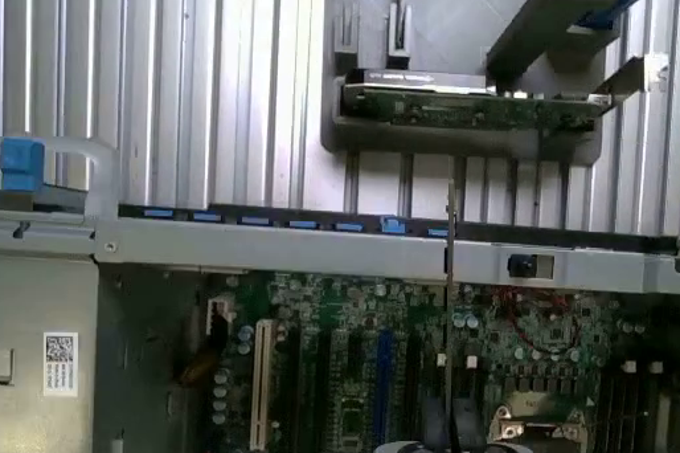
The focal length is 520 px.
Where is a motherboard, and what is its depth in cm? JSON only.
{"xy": [331, 362], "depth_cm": 36.7}
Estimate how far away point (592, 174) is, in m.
0.397
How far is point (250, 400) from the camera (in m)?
0.362
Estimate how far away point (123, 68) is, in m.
0.356
